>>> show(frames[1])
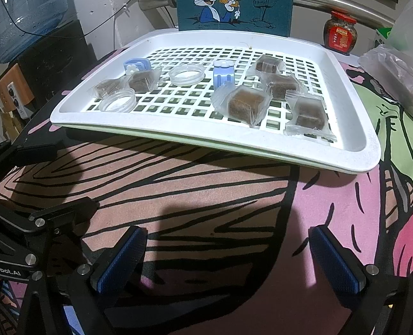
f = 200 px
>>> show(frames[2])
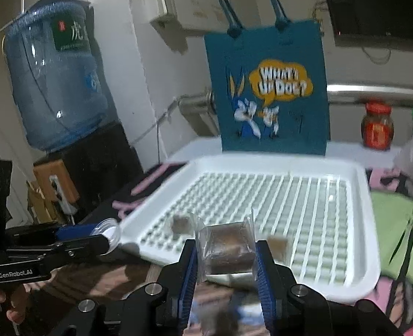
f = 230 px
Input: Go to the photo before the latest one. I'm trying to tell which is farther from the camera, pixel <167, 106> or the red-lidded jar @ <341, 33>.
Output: red-lidded jar @ <341, 33>
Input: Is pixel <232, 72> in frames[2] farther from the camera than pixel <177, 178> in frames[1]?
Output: yes
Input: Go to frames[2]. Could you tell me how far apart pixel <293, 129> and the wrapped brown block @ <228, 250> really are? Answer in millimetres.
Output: 427
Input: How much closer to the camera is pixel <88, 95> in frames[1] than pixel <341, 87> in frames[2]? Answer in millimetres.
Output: 256
